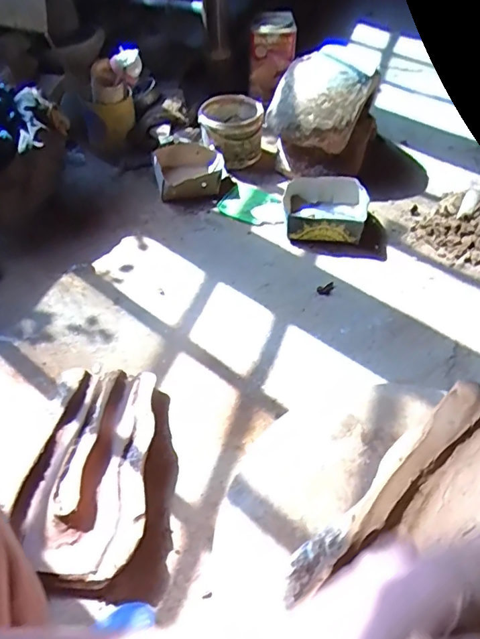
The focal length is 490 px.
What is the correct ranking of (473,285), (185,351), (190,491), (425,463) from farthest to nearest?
1. (473,285)
2. (185,351)
3. (190,491)
4. (425,463)

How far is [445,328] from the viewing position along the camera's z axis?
1044 millimetres

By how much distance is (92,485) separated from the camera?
2.539ft

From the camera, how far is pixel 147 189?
1353 millimetres

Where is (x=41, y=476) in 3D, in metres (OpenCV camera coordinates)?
(-0.316, 0.251, 0.788)

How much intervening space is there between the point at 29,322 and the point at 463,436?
88.8 cm

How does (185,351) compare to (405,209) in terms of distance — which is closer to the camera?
(185,351)

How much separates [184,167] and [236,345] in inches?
26.34

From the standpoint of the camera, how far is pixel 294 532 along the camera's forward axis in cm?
49.6

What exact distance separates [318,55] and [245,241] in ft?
1.787

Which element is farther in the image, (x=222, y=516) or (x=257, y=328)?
(x=257, y=328)

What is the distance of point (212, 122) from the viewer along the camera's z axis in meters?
1.335

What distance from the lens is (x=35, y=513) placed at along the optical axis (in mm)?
756

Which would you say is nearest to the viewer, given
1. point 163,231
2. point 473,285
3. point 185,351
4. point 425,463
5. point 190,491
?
point 425,463

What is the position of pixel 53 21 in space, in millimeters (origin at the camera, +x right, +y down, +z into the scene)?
(-536, -857, 1417)

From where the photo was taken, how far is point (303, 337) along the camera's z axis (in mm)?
1014

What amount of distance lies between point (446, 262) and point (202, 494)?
773mm

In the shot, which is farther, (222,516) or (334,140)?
(334,140)

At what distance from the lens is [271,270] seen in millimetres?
1129

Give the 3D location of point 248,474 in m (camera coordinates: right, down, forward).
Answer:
(0.009, 0.169, 0.536)

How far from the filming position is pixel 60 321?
105.6cm

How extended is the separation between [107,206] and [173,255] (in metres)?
0.308

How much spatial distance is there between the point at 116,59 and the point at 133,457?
37.76 inches
